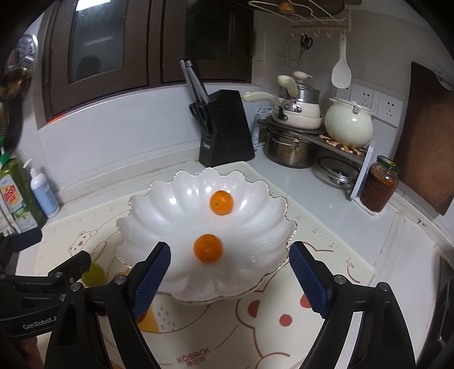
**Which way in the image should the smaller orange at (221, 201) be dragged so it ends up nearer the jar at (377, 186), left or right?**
right

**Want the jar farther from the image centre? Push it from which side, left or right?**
left

